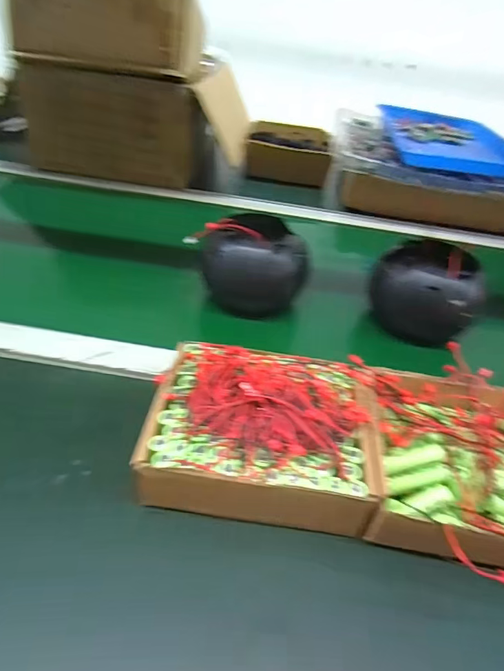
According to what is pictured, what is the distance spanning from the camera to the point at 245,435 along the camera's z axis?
30.8 centimetres

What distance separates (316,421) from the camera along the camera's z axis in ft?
1.003

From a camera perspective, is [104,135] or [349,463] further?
[104,135]

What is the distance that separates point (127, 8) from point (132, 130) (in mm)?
181

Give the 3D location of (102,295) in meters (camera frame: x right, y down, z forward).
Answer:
(-0.288, -0.078, 0.830)

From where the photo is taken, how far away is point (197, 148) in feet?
2.951

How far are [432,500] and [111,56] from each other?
773 millimetres

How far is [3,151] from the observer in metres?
0.950

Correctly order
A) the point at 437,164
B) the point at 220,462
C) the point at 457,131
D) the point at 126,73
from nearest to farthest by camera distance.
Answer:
the point at 220,462 < the point at 126,73 < the point at 437,164 < the point at 457,131

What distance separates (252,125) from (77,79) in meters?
0.441

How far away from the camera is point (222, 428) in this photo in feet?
1.028

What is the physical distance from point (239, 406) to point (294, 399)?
42 millimetres

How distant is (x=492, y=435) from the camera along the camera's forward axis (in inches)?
14.27

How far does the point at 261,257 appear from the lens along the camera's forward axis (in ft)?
1.611

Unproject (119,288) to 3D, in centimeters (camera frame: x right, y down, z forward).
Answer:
(-26.0, -9.2, 84.8)

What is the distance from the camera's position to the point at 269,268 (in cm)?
49.9

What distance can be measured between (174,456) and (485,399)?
269 millimetres

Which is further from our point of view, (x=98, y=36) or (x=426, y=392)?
(x=98, y=36)

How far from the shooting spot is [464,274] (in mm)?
488

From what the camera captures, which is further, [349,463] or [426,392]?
[426,392]

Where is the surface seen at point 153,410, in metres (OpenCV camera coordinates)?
(-0.075, 0.058, 0.330)

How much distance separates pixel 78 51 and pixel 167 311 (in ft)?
1.542

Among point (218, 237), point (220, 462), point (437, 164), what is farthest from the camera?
point (437, 164)
